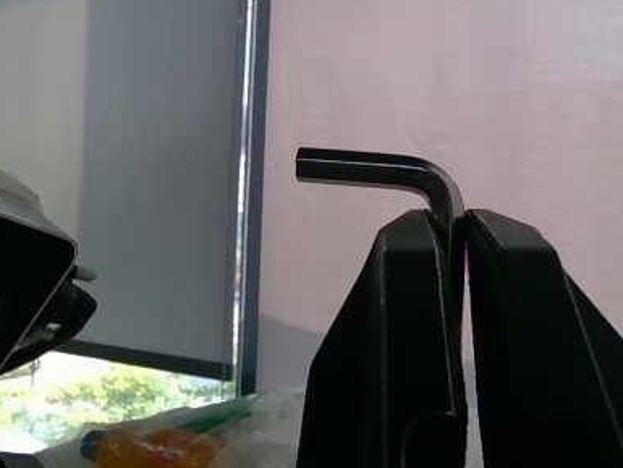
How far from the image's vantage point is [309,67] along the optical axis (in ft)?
2.674

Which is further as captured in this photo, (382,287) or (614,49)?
(614,49)

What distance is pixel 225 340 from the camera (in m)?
0.881

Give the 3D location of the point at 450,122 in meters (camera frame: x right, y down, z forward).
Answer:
(0.163, -0.130, 0.723)

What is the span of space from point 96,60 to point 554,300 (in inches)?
38.51

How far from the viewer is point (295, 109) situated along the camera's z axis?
0.826 m

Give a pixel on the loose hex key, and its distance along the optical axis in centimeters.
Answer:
[392,174], 10.3 centimeters

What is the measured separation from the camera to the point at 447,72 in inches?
28.49

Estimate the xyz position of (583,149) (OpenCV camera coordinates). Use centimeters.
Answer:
(28.7, -8.8, 64.5)

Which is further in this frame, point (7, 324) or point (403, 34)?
point (403, 34)

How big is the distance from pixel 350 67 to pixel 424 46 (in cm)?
10.0

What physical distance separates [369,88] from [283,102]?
12.3 centimetres

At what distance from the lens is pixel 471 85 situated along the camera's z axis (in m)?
0.709

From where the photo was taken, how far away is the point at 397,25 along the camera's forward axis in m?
0.755

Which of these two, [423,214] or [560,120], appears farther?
[560,120]

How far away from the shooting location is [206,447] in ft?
1.979

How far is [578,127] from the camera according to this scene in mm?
647

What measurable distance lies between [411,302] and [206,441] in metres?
0.589
